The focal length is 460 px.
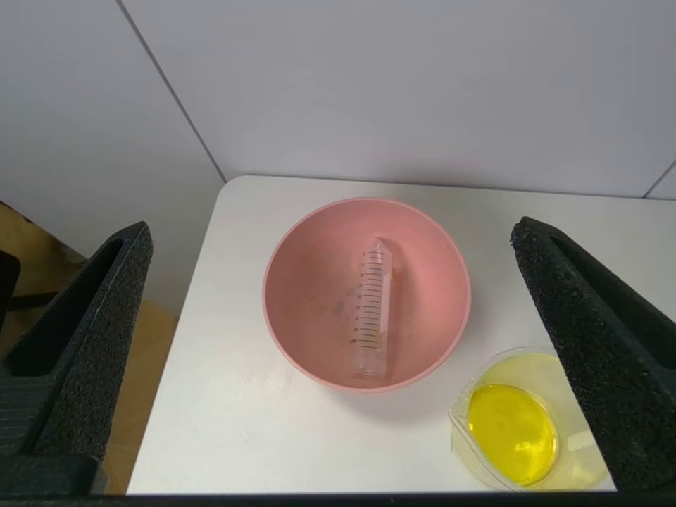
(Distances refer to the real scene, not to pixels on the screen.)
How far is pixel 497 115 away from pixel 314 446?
294 mm

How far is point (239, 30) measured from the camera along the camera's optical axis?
0.306m

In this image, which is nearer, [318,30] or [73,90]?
[318,30]

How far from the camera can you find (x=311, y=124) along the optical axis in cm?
39.0

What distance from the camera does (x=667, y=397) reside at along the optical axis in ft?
0.237

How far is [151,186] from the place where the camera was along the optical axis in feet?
1.762

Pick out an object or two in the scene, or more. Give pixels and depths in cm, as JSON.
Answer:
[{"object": "pink bowl", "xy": [303, 339], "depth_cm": 36.2}]

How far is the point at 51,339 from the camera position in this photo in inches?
3.01

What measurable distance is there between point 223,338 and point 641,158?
0.376m

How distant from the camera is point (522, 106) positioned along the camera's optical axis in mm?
338

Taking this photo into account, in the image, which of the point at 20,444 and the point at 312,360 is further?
the point at 312,360

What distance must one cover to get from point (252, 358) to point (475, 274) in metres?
0.210

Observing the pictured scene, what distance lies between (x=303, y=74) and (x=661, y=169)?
29.3cm

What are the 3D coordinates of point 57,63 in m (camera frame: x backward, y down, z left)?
(-0.352, -0.157, 0.231)

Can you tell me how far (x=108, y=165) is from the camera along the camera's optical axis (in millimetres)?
504

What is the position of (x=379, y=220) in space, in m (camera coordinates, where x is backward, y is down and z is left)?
(-0.377, -0.027, -0.033)

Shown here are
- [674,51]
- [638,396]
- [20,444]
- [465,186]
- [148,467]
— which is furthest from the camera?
[465,186]

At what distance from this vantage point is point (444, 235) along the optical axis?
34.0 centimetres
